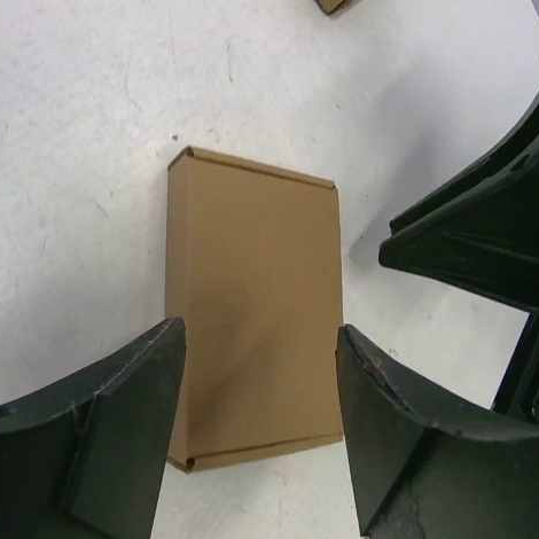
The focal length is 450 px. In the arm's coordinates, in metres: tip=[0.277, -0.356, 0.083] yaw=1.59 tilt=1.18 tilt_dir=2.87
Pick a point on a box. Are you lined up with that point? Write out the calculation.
Box: pixel (255, 278)
Going straight down, the gripper lands at: (205, 339)
Error right in the picture ≈ 0.023 m
Error up in the picture ≈ 0.028 m
Picture right, in the arm's axes = (cos(yaw), sin(yaw)) = (cos(1.59), sin(1.59)) = (-0.019, 1.000)
Picture up, in the arm's axes = (-sin(yaw), cos(yaw)) = (-1.000, -0.019)
Move = error right × picture right + error up × picture up = 0.023 × (-0.019, 1.000) + 0.028 × (-1.000, -0.019) = (-0.028, 0.022) m
Goal = tip + move = (0.277, -0.356) + (-0.028, 0.022) = (0.249, -0.334) m
Length of the move = √((-0.028)² + 0.022²) = 0.036 m
Lined up (within 0.02 m)? 0.036 ≥ 0.02, so no
